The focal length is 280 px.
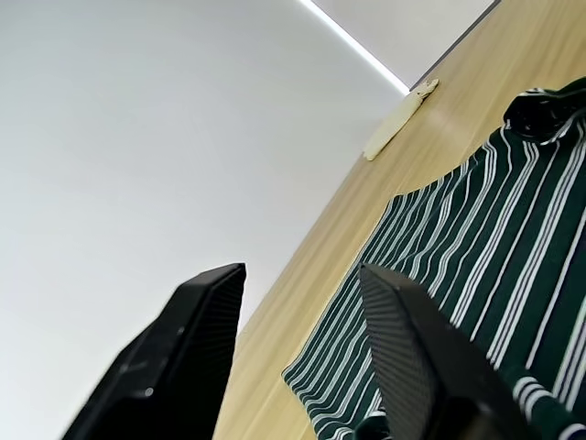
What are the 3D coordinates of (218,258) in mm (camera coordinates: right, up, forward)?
(-187, -49, 660)

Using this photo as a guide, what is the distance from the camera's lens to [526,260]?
16.2 centimetres

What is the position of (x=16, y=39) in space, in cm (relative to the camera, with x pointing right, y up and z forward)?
(-61.4, 43.3, 58.3)

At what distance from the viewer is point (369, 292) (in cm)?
9.1

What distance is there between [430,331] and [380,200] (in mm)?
429

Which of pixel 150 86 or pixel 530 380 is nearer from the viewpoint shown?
pixel 530 380

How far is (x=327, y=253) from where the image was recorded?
20.56 inches

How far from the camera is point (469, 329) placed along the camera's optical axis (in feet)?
0.545

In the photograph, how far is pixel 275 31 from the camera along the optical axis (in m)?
0.759

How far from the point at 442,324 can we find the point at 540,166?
0.200 metres

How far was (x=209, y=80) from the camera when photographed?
2.264 feet

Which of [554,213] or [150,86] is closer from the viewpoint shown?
[554,213]

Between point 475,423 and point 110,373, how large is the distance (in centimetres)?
6.7

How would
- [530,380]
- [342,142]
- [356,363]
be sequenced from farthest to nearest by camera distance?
[342,142] > [356,363] > [530,380]

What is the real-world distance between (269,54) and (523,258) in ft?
2.615

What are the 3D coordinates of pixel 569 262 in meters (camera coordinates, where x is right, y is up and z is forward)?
(0.139, -0.013, 0.141)

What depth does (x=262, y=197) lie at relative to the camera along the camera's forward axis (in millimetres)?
704

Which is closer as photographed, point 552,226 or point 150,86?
point 552,226

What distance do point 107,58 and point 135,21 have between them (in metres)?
0.119

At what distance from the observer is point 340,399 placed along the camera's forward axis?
254mm

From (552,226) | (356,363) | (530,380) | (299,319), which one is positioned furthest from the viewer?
(299,319)

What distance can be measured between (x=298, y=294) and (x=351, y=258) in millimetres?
139

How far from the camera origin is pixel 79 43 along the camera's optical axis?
62.0 centimetres
